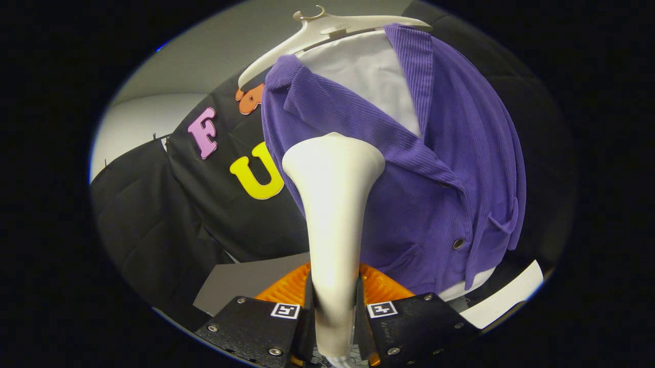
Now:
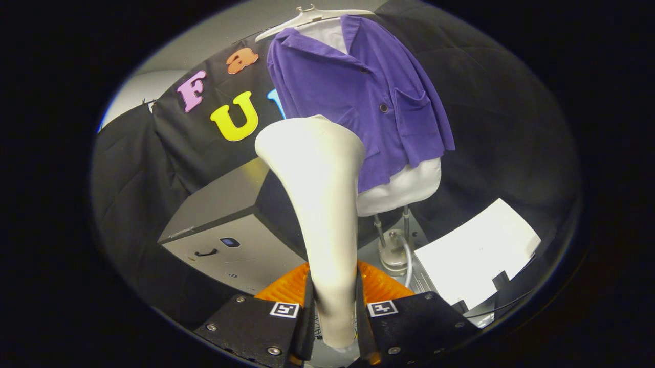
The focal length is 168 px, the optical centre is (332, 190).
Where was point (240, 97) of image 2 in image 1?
[259, 148]
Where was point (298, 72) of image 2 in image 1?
hidden
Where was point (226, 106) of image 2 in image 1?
[245, 158]
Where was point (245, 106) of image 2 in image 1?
[266, 160]
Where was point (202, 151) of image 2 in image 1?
[226, 206]
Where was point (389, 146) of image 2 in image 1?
[448, 279]
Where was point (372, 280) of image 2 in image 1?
on the gripper
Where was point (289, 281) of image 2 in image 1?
on the gripper
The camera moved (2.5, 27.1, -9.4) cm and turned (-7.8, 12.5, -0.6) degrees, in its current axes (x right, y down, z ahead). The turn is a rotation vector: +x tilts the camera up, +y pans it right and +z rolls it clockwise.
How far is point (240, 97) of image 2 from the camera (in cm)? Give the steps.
Same point in image 1: (259, 148)
Lens distortion: too large to triangulate
Depth ≈ 70.9 cm
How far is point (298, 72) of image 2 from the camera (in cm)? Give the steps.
Same point in image 1: hidden, so can't triangulate
Depth ≈ 27.8 cm
